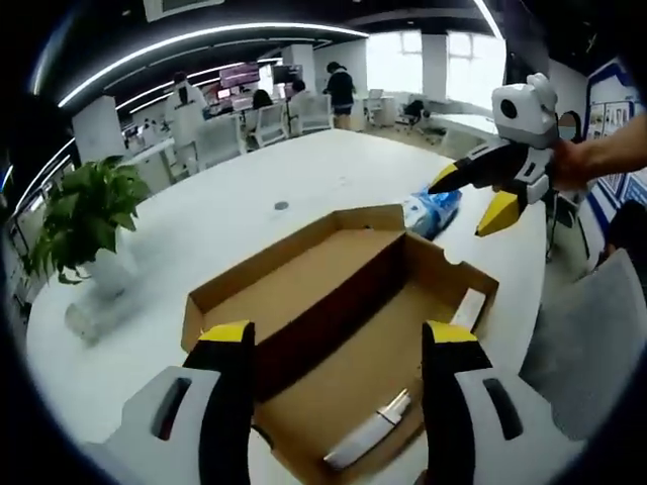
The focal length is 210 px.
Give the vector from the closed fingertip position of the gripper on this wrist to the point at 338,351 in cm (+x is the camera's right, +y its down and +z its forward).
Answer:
(0.9, 9.7, 12.1)

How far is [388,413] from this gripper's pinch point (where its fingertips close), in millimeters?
152

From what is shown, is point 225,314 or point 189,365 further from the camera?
point 225,314

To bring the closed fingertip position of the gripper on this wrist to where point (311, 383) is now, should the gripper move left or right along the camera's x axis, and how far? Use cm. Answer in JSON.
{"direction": "left", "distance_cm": 2.3}

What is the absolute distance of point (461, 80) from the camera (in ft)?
9.976

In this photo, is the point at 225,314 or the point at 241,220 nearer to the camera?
the point at 225,314

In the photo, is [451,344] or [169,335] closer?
[451,344]

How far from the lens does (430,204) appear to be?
1.285 feet

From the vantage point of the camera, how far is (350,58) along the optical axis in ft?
14.628

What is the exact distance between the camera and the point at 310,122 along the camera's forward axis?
8.867 feet

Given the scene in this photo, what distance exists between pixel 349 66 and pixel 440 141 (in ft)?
11.662

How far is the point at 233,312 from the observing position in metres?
0.247

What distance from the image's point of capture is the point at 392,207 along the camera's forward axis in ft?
0.996

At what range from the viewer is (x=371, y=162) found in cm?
72.4

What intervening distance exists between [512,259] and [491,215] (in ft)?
1.049

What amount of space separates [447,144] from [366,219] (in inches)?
94.08

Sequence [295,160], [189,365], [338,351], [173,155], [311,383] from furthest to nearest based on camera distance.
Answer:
[173,155] → [295,160] → [338,351] → [311,383] → [189,365]

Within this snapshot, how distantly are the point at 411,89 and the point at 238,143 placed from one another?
4.299 metres

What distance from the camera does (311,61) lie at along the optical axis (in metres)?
4.914

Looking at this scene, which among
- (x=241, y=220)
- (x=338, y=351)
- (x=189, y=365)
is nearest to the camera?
(x=189, y=365)

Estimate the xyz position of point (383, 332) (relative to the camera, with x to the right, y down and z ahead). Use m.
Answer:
(0.068, 0.131, 0.261)

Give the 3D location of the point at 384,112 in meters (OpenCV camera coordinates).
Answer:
(1.137, -2.704, 4.087)

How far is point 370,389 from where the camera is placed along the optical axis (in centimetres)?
20.2

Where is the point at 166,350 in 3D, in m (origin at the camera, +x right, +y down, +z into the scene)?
(-0.268, 0.184, 0.227)

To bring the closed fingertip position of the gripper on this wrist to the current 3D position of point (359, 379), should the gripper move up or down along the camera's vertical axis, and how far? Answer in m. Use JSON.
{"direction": "down", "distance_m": 0.123}

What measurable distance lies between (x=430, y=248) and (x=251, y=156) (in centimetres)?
89.5

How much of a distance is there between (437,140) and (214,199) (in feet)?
13.545
